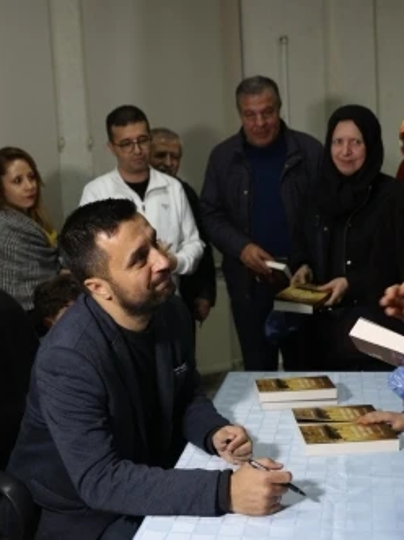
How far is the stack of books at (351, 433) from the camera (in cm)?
170.8
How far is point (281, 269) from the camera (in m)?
3.15
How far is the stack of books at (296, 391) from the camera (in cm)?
199.6
